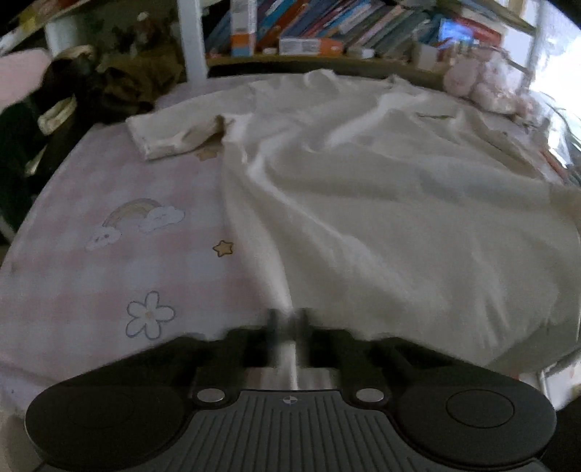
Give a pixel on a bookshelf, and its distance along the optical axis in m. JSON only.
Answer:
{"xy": [326, 33], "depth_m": 0.491}

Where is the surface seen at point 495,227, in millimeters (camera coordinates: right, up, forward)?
(198, 20, 209)

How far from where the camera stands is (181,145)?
0.916 feet

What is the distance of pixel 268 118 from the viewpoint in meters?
0.321

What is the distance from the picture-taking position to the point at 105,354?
0.459 ft

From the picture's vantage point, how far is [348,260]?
17.8 cm

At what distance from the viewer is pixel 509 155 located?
0.310 m

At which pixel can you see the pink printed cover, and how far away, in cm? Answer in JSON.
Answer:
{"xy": [109, 276], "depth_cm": 17.8}

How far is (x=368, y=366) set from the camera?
0.075 m

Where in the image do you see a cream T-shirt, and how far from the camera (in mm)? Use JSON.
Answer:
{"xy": [382, 203], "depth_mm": 219}

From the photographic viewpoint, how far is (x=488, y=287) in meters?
0.166

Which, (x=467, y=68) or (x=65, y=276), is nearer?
(x=65, y=276)

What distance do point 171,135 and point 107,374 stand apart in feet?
1.089

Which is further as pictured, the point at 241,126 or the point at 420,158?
the point at 241,126

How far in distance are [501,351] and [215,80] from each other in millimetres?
619

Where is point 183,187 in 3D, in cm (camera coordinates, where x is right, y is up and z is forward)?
(-10.6, 5.9, 24.4)

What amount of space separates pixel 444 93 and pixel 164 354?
2.474 ft

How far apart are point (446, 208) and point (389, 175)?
63 millimetres

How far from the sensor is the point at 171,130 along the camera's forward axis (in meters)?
0.321

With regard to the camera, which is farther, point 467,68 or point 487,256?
point 467,68
